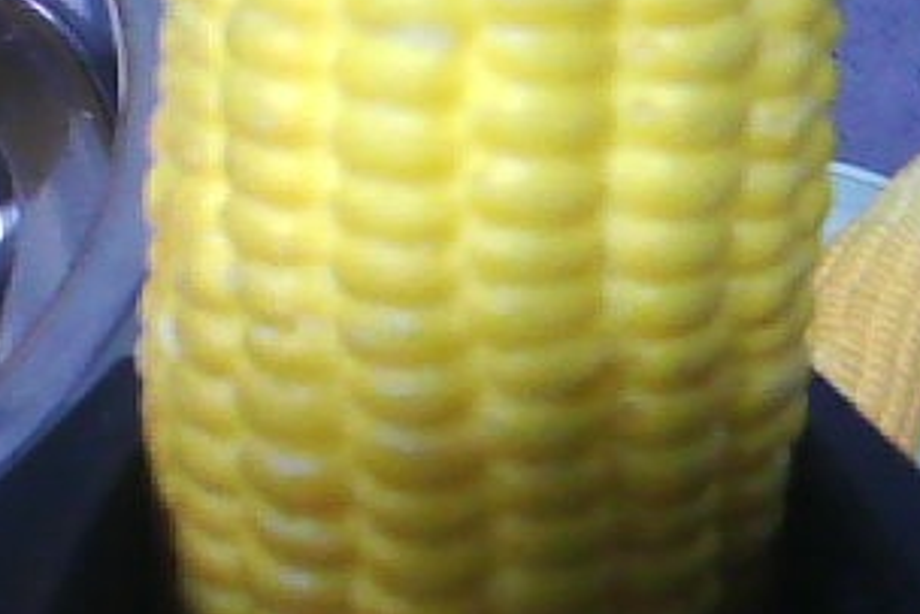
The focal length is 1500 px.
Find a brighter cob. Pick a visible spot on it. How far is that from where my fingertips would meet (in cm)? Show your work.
Where the fingertips would meet: pixel (478, 471), depth: about 12.0 cm
Brighter cob: pixel (488, 189), depth: about 8.3 cm
Forward = object depth - fingertip depth = 8.3 - 12.0 = -3.7 cm
Right of the fingertips: about 0.1 cm
Down from the fingertips: about -2.5 cm
Straight-line distance = sqrt(forward^2 + right^2 + down^2) = sqrt((-3.7)^2 + 0.1^2 + (-2.5)^2) = 4.5 cm
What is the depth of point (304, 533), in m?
0.089
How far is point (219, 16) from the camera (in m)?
0.090
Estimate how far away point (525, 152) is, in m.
0.083
